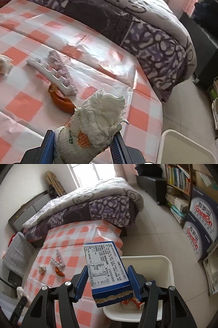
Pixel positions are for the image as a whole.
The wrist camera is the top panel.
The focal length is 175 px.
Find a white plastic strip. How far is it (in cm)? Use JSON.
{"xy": [52, 76], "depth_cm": 36.7}
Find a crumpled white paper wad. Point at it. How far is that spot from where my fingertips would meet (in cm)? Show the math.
Where the fingertips would meet: pixel (82, 137), depth ≈ 13.1 cm
Crumpled white paper wad: pixel (97, 128), depth ≈ 11.2 cm
Forward = object depth - fingertip depth = 11.2 - 13.1 = -1.9 cm
Right of the fingertips ≈ 1.0 cm
Down from the fingertips ≈ -1.1 cm
Straight-line distance = √(forward² + right² + down²) = √((-1.9)² + 1.0² + (-1.1)²) = 2.4 cm
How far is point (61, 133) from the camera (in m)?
0.122
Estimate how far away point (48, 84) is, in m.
0.379
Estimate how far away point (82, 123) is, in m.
0.116
